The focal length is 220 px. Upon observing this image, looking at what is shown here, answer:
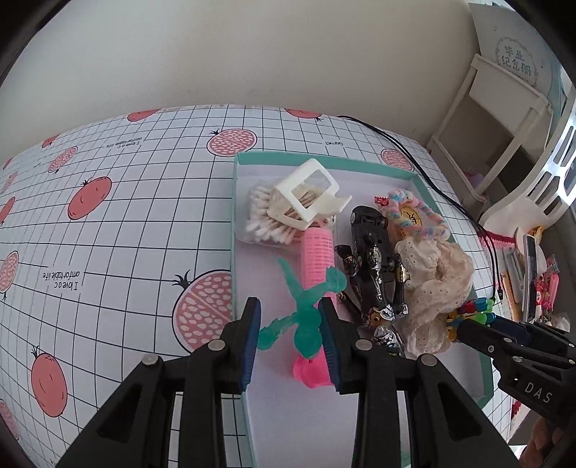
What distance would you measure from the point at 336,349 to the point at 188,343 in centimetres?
11.3

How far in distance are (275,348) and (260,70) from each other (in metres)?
0.450

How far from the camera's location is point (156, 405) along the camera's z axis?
0.046 m

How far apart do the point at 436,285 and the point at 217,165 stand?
24.8 centimetres

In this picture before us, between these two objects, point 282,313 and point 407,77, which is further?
point 407,77

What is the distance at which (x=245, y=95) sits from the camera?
0.364m

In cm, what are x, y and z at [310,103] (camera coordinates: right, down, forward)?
(5.0, -30.2, 39.1)

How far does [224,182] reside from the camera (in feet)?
0.722

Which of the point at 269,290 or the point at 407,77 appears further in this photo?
the point at 407,77

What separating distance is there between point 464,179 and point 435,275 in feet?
1.142

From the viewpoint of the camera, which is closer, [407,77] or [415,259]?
[415,259]

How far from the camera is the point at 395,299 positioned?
0.464ft

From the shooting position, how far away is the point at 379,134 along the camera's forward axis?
0.346 m

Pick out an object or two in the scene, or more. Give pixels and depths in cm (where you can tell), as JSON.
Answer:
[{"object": "pomegranate-print tablecloth", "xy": [108, 223], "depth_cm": 17.1}, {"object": "pink roller", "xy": [319, 252], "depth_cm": 14.8}, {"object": "teal tray", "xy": [236, 202]}]

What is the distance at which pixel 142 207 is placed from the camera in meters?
0.188

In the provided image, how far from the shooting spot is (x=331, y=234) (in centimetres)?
15.8

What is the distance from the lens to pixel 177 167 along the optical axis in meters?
0.223

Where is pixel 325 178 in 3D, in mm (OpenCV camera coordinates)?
(30, -54, 165)
